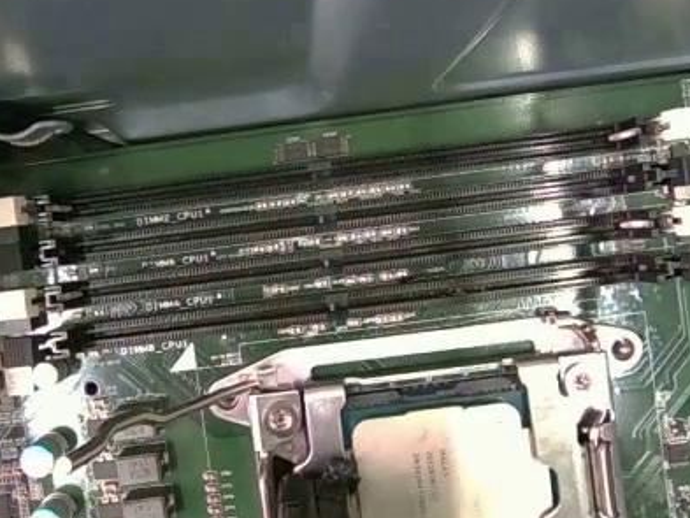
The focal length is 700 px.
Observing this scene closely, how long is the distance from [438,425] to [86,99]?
0.105 metres

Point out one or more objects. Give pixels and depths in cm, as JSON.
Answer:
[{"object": "cpu", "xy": [452, 483], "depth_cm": 16.3}]

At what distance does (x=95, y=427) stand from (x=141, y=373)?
0.057 feet

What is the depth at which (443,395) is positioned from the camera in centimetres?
16.5

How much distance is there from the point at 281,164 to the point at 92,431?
0.260ft

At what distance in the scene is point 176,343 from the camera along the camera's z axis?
166 mm

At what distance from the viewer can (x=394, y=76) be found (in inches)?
5.62

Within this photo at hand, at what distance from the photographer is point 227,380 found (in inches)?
6.54

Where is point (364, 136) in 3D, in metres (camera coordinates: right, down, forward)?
(0.004, -0.029, 0.166)

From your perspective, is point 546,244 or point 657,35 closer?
point 657,35

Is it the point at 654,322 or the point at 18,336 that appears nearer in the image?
the point at 18,336

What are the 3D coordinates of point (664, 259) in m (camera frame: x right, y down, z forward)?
(0.070, 0.000, 0.161)

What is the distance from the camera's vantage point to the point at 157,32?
10.0 centimetres

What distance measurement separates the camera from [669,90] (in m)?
0.172

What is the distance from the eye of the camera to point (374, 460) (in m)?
0.162

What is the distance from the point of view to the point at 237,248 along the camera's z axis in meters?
0.165

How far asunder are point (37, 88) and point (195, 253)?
5.6cm
